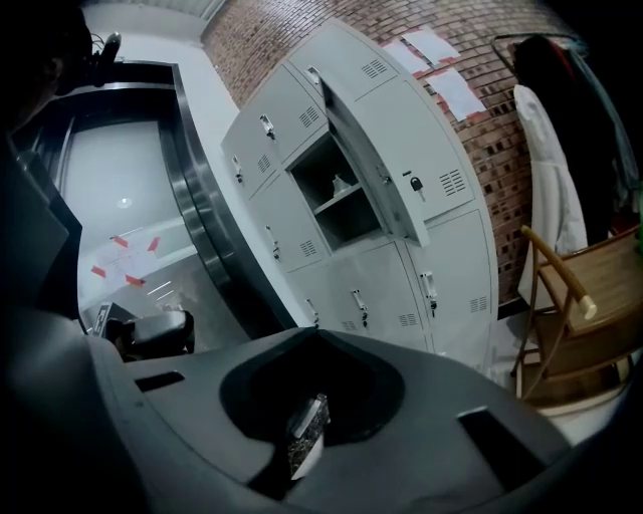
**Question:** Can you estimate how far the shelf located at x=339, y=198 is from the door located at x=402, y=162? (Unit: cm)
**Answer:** approx 27.2 centimeters

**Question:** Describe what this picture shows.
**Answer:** A wide-angle view from a gripper shows a bank of metal lockers with one door open, standing against a brick wall near hanging clothes and a wooden chair.

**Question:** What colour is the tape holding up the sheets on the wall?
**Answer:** The tape is red.

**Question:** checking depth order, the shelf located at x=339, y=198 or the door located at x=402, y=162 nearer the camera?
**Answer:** It's the door.

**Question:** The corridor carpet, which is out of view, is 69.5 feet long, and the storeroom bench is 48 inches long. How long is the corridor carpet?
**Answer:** The corridor carpet is 69.5 feet long.

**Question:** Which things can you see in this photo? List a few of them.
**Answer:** Lockers, brick wall, papers, wooden chair, hanging clothes

